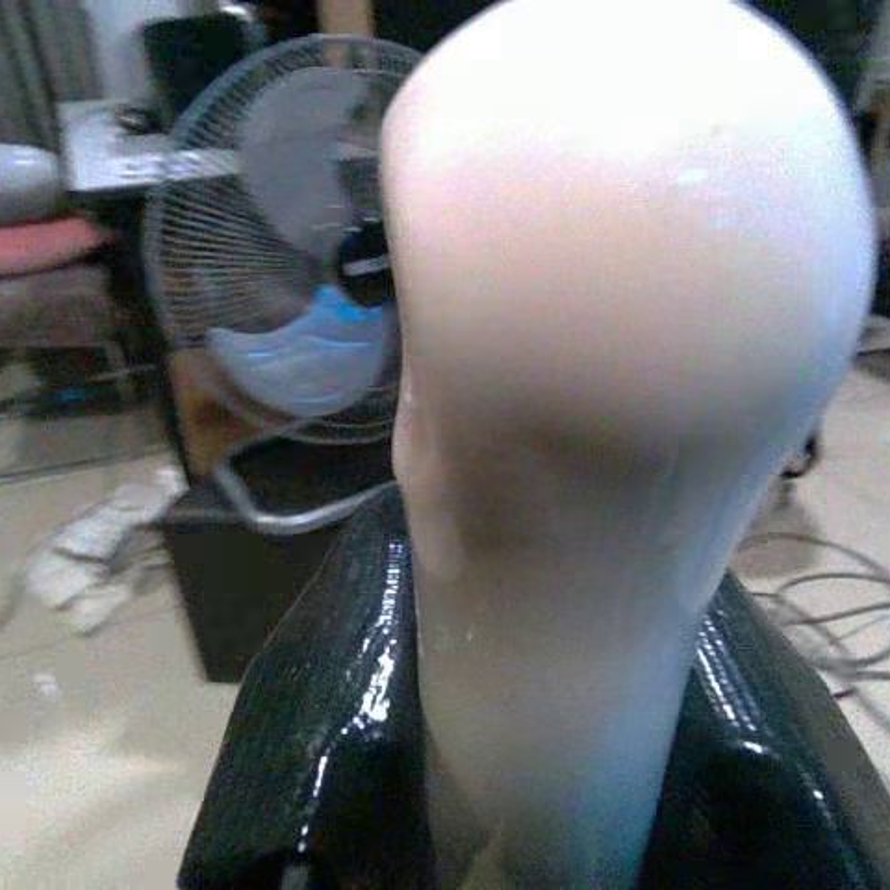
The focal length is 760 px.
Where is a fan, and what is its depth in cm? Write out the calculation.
Location: (266, 249)
Opposite edges: (264, 427), (287, 40)
Apparent span = sqrt((287 - 264)^2 + (427 - 40)^2) = 388 px
Physical span: about 38.6 cm
Distance from the camera = focal length * physical span / apparent span = 760 * 38.6 / 388 = 75.6 cm
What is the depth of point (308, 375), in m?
0.820
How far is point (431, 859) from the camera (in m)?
0.064
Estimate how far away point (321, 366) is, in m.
0.822
